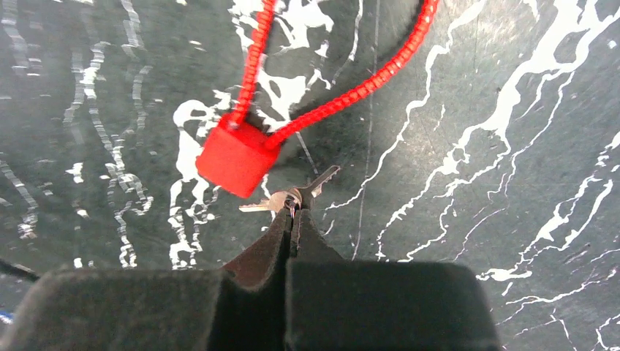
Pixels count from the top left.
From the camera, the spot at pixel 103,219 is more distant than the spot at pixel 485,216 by 0.052 m.
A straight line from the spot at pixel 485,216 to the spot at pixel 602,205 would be 0.053 m long.
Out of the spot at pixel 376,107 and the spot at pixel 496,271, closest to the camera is the spot at pixel 376,107.
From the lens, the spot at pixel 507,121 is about 0.143 m away.
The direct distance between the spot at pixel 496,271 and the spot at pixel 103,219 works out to 0.257 m.
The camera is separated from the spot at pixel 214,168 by 0.158 m.
